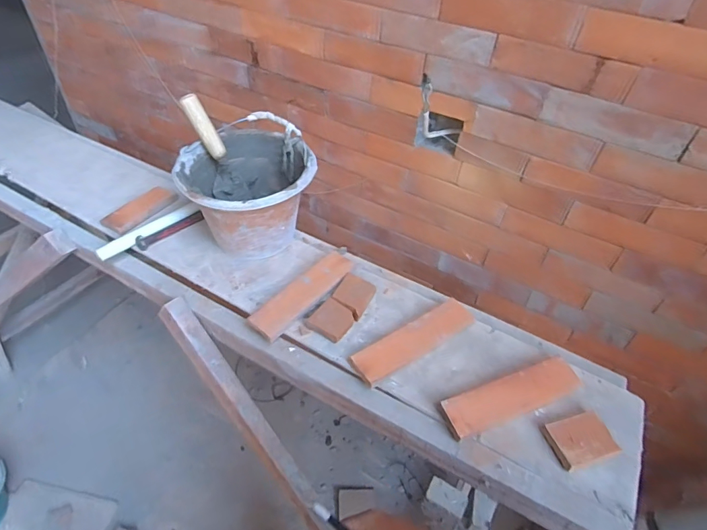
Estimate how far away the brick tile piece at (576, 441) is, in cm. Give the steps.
Opposite edges: (552, 450), (607, 428)
Physical span ~ 8.3 cm
Span in pixels = sqrt((607 - 552)**2 + (450 - 428)**2) = 59 px
Focal length ~ 430 px
Depth = focal length * physical span / span in pixels = 430 * 8.3 / 59 = 60.5 cm
